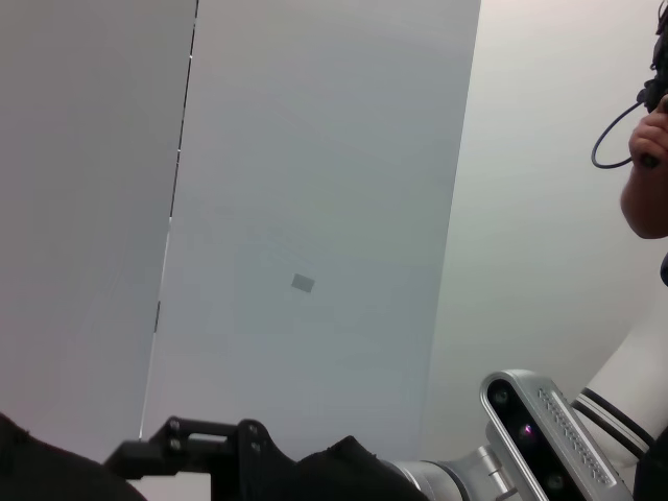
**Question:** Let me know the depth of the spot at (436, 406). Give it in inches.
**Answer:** Looks like 60.0 inches.

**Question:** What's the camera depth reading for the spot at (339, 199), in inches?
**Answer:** Looks like 35.6 inches.

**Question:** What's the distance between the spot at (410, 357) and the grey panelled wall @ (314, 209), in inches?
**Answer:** Roughly 10.1 inches.

